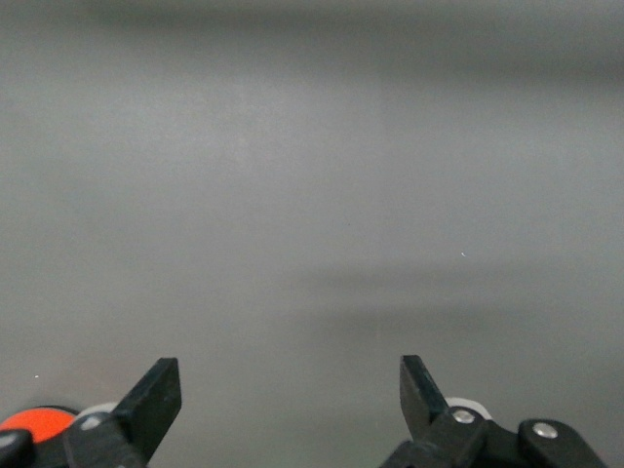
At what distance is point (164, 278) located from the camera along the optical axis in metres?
0.596

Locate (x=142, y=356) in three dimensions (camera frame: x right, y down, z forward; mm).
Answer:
(-281, 193, 613)

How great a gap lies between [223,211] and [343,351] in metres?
0.300

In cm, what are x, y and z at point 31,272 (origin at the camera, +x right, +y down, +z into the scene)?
(-44.4, 5.4, 58.6)

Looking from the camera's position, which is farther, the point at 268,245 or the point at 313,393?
the point at 313,393

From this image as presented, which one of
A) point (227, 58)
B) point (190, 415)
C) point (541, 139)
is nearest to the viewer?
point (227, 58)

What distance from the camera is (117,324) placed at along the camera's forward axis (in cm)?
60.4

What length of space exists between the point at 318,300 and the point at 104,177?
1.245 feet

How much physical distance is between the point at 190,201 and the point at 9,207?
275 millimetres

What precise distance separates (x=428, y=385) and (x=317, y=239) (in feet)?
1.570

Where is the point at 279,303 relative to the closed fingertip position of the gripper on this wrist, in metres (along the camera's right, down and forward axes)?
(-0.047, 0.043, 0.445)

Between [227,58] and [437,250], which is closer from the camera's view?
[227,58]

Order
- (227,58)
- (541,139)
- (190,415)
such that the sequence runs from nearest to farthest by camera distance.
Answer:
1. (227,58)
2. (541,139)
3. (190,415)

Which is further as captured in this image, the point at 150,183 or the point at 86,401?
the point at 86,401

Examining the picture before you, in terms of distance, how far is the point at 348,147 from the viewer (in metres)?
0.578

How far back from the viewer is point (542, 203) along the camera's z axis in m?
0.603

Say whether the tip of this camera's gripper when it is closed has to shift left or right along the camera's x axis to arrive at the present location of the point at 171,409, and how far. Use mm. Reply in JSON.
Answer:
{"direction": "left", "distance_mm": 45}

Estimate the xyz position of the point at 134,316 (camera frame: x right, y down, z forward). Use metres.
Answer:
(-0.290, 0.125, 0.603)

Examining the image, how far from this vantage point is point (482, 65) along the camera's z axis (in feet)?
1.864

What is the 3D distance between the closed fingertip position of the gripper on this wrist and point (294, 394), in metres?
0.511

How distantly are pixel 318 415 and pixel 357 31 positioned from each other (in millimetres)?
616

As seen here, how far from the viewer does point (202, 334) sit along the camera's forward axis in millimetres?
612

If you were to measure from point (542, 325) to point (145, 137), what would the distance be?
708 millimetres

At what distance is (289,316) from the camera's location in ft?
2.011

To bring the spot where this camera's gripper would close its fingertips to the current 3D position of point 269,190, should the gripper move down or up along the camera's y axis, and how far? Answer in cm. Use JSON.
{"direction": "up", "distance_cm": 13.5}

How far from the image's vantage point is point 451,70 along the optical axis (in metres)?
0.568

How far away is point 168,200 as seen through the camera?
1.898ft
